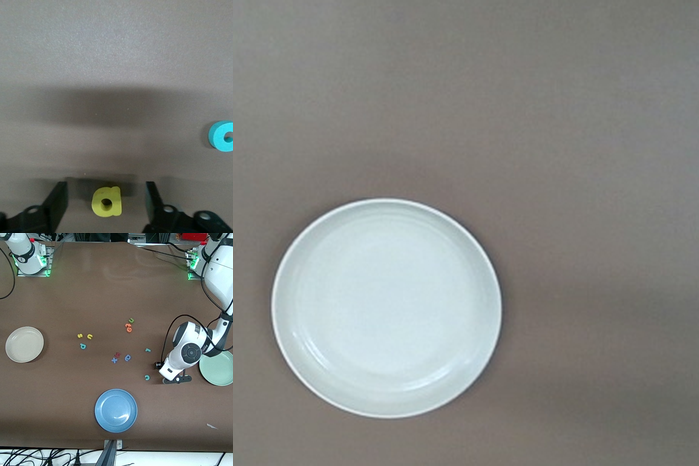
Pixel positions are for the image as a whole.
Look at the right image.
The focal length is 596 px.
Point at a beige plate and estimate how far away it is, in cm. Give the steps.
Location: (386, 308)
Edges: (271, 308), (501, 308)
Apparent size = 501 - 271 = 230 px
True size ≈ 20.1 cm
Depth = focal length * true size / apparent size = 596 * 20.1 / 230 = 52.1 cm
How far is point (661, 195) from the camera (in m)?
0.507
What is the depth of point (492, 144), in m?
0.498
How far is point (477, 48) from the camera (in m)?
0.477
